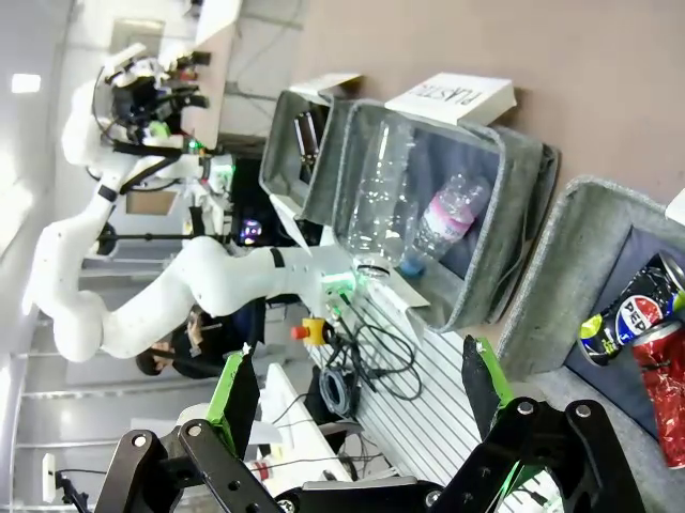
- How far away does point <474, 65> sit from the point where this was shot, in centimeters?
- 44.5 cm from the camera.
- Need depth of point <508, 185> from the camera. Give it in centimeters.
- Depth: 32.7 cm.
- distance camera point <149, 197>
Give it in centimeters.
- 221.0 cm or so.
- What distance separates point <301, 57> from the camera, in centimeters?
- Roughly 87.9 cm from the viewpoint.
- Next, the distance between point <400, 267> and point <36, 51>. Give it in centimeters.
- Roughly 435.8 cm in a straight line.
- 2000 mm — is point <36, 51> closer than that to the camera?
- nope
